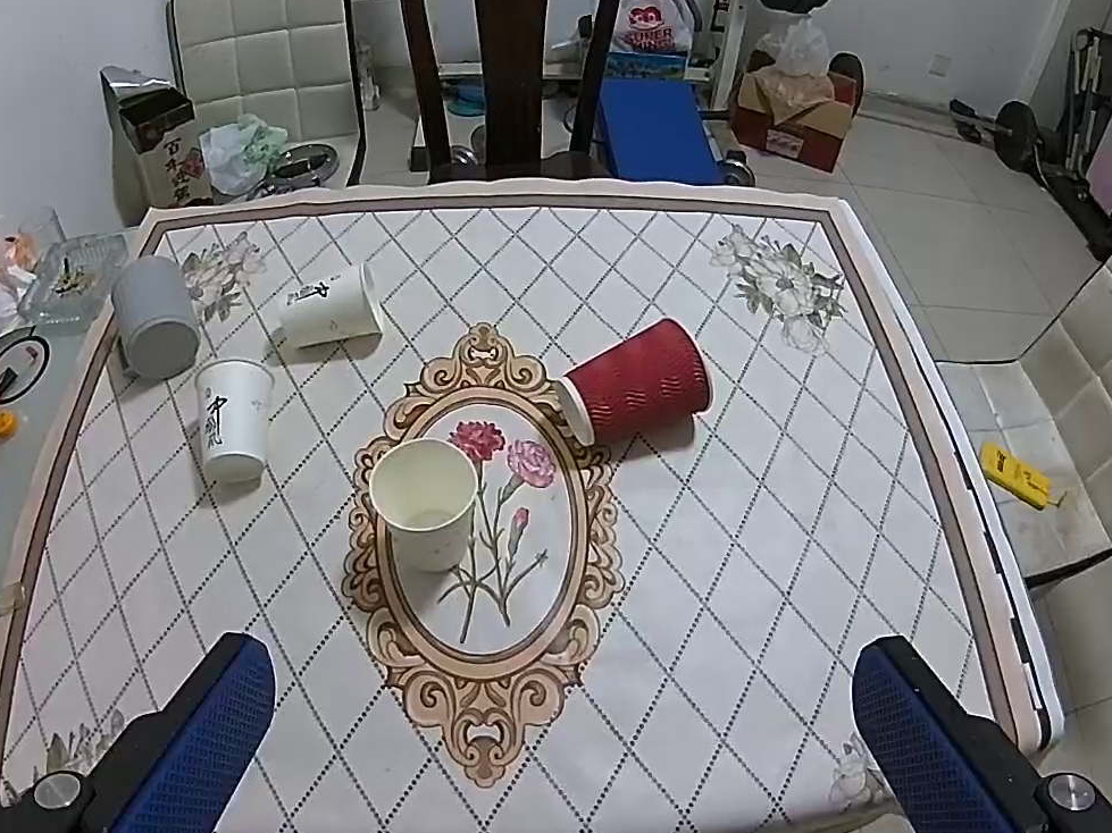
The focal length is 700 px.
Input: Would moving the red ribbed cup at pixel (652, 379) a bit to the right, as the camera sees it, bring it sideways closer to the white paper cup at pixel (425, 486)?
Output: no
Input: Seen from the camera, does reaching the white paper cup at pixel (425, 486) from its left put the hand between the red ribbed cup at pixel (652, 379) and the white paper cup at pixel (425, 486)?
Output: no
